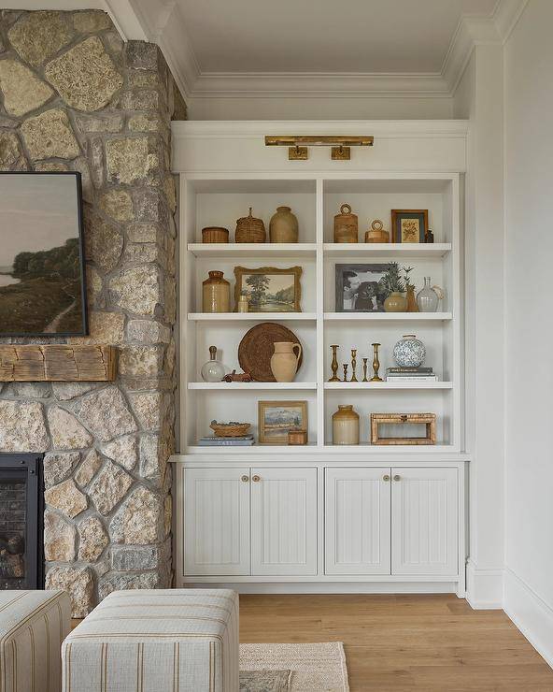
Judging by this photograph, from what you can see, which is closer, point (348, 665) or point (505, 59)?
point (348, 665)

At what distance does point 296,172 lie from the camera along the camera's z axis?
359 cm

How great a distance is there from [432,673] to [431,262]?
2.25 meters

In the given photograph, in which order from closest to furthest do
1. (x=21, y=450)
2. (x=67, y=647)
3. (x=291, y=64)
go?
(x=67, y=647), (x=21, y=450), (x=291, y=64)

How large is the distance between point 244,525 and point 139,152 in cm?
201

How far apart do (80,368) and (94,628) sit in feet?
4.80

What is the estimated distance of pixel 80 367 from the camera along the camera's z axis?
3123 mm

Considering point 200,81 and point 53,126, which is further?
point 200,81

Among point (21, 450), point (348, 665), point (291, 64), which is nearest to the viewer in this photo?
point (348, 665)

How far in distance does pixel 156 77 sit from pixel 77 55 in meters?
0.40

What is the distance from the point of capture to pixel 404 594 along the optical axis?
3.53 m

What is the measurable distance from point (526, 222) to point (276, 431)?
5.84ft

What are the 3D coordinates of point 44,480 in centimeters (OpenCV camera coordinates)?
(-114, 66, 320)

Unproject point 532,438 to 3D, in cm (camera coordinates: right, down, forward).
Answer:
(115, 41, 292)

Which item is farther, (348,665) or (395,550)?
(395,550)

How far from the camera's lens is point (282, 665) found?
8.77ft

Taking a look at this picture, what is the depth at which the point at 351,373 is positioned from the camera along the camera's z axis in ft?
12.8

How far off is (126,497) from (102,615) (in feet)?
3.94

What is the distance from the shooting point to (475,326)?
132 inches

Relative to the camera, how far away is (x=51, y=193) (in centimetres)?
311

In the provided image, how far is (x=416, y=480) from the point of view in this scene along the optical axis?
3486 mm

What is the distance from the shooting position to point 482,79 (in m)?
3.37

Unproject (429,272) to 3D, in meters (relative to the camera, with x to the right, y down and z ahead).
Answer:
(0.92, -0.44, 3.90)
